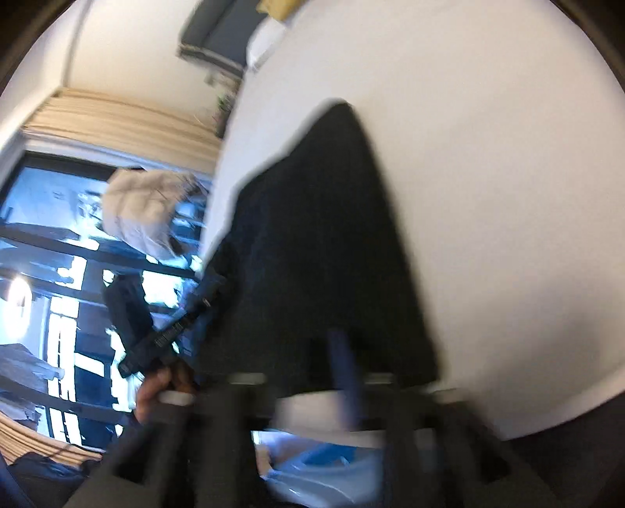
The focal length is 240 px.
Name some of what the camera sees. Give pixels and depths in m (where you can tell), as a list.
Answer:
- pants (320, 242)
- bed (488, 176): 0.081 m
- hanging jacket (145, 211): 1.018 m

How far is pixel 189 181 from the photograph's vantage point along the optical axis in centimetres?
112.2

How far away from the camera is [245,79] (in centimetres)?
112.4

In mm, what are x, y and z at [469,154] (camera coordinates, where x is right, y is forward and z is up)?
(76, 89, 57)

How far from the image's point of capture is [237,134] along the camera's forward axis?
2.065ft

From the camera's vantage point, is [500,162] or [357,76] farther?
[357,76]

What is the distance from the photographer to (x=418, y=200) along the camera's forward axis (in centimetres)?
11.2

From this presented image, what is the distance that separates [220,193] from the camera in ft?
1.835

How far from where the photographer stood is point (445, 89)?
102 mm

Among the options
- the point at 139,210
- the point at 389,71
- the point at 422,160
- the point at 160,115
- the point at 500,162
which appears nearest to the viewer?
the point at 500,162

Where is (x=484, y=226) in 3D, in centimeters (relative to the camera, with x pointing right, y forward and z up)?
(7.2, 8.2, 1.9)

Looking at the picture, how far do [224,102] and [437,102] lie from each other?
196.0 cm

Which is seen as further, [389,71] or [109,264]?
[109,264]

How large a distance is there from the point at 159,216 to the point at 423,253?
1.296 m

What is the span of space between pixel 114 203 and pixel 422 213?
1.462 m

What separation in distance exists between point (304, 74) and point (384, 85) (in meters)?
0.273

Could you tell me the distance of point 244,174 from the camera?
41.3 centimetres

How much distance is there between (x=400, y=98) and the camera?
0.133m
